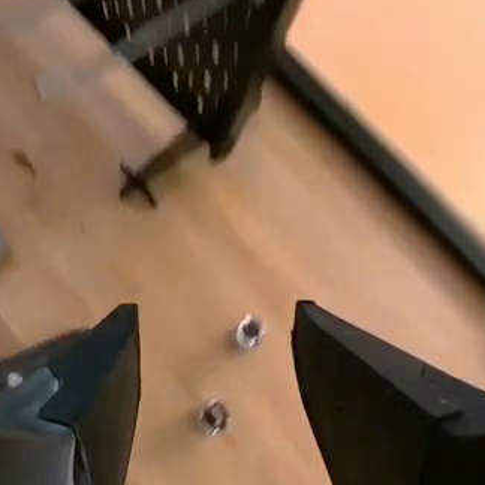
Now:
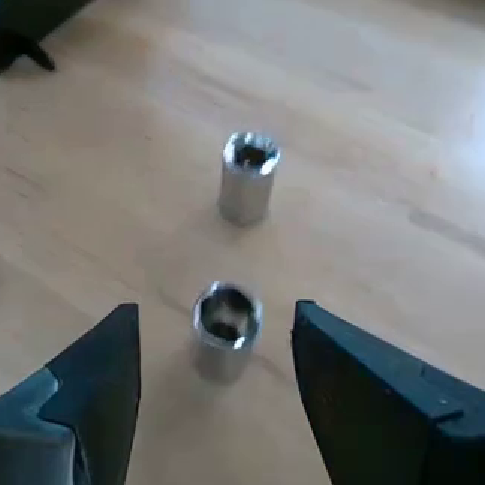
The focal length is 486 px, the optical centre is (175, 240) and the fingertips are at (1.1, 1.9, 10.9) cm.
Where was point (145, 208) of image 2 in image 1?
[187, 323]
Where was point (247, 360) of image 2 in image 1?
[218, 435]
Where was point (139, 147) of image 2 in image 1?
[192, 281]
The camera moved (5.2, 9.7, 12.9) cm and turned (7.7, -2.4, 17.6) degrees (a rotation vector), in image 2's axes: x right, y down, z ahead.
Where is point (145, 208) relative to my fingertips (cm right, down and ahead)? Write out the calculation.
In image 1: (187, 323)
Lens distortion: small
Without the rotation = (187, 323) rotated by (-7.7, 2.4, -17.6) degrees = (243, 380)
Disparity in y = 380 - 208 = 172 px
Pixels from centre = 380 - 240 = 140 px
Depth = (focal length × move down - pixels from centre × move ahead) / disparity = (486 × 9.7 - 140 × 12.9) / 172 = (4714.2 - 1806) / 172 = 2908.2 / 172 = 16.9 cm
Right of the camera = (x - centre x) × depth / focal length = (145 - 175) × 16.9 / 486 = -1.0 cm
Down from the camera = (y - centre y) × depth / focal length = (208 - 240) × 16.9 / 486 = -1.1 cm
Offset = (right, down, depth) - fingertips = (-1.0, -1.1, 16.9) - (1.1, 1.9, 10.9) = (-2.1, -3.0, 6.0) cm
Would closing now pinch that exact spot? no
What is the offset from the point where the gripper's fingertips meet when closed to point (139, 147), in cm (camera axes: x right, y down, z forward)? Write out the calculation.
In image 1: (192, 281)
Lens distortion: small
Without the rotation = (192, 281) rotated by (-7.7, 2.4, -17.6) degrees = (235, 337)
Disparity in y = 337 - 147 = 190 px
Pixels from centre = 337 - 240 = 97 px
Depth = (focal length × move down - pixels from centre × move ahead) / disparity = (486 × 9.7 - 97 × 12.9) / 190 = (4714.2 - 1251.3) / 190 = 3462.9 / 190 = 18.2 cm
Right of the camera = (x - centre x) × depth / focal length = (139 - 175) × 18.2 / 486 = -1.3 cm
Down from the camera = (y - centre y) × depth / focal length = (147 - 240) × 18.2 / 486 = -3.5 cm
Offset = (right, down, depth) - fingertips = (-1.3, -3.5, 18.2) - (1.1, 1.9, 10.9) = (-2.4, -5.4, 7.3) cm
Would closing now pinch that exact spot? no
